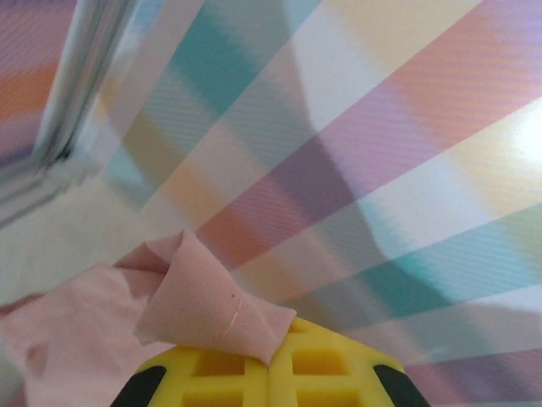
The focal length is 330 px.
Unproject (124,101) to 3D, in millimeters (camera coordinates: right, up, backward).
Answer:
(-192, 140, -448)

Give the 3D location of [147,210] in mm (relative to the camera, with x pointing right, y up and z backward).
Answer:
(-198, -10, -555)

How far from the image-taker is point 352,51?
11.75 inches

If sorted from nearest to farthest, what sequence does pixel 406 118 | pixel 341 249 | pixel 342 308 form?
pixel 406 118 < pixel 341 249 < pixel 342 308

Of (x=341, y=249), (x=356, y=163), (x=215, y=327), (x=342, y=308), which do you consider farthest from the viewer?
(x=342, y=308)

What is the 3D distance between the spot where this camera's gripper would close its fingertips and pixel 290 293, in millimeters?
431

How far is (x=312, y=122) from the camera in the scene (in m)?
0.350

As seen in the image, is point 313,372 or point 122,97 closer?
point 313,372

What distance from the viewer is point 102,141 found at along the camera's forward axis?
511 millimetres

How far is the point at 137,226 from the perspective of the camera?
1.793 feet

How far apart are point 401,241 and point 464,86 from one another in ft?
0.572

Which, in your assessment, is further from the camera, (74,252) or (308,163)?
(74,252)

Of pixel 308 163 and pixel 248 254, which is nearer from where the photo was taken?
pixel 308 163

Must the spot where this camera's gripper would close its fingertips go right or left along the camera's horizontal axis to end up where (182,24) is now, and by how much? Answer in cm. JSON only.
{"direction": "left", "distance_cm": 9.1}

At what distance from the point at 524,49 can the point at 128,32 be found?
0.394 metres

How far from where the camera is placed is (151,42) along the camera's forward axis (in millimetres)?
384

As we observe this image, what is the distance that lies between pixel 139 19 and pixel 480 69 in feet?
1.148

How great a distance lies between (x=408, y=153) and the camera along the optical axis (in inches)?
12.77

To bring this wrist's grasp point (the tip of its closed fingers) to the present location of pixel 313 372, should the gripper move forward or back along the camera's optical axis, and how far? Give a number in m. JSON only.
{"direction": "back", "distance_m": 0.021}

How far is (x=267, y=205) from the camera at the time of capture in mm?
437

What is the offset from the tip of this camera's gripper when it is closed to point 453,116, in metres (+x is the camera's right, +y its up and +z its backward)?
(0.164, 0.113, -0.198)

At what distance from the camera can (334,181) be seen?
376 mm

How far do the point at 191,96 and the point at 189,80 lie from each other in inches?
0.69

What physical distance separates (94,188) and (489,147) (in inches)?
20.86

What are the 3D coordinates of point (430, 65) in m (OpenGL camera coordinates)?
(0.139, 0.117, -0.278)

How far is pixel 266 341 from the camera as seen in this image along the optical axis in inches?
2.77

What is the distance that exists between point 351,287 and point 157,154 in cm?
32.7
